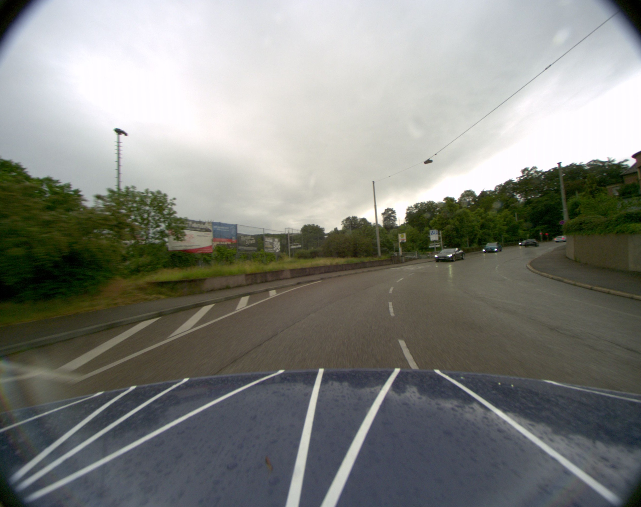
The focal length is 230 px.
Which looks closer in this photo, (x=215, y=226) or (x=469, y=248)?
(x=215, y=226)

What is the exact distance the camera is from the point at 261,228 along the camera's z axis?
2755cm

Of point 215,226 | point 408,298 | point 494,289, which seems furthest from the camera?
point 215,226

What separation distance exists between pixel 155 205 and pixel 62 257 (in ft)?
34.8

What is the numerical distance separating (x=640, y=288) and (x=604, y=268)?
4.97 metres

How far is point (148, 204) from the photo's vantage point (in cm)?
1576

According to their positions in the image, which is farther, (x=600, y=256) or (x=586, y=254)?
(x=586, y=254)

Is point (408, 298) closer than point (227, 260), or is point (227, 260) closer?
point (408, 298)

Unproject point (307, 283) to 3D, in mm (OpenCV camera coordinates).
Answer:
(-724, 1409, 11400)

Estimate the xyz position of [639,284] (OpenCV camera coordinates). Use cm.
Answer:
(1173, 106, 832)

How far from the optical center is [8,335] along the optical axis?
447cm

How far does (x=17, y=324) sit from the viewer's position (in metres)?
4.97

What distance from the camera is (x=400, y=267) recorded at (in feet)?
68.0

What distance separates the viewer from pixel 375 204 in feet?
79.8

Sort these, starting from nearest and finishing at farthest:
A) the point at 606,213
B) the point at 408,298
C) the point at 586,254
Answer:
the point at 408,298 < the point at 586,254 < the point at 606,213

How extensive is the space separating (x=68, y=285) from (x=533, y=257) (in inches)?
1220

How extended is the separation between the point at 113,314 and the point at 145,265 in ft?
28.4

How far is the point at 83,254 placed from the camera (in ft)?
20.2

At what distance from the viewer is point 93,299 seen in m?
6.61

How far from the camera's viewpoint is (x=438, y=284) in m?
11.0

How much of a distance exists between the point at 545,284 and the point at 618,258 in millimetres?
4288

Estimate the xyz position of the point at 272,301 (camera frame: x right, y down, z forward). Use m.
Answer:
(-1.67, 1.57, 7.70)

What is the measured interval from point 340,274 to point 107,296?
11979 millimetres
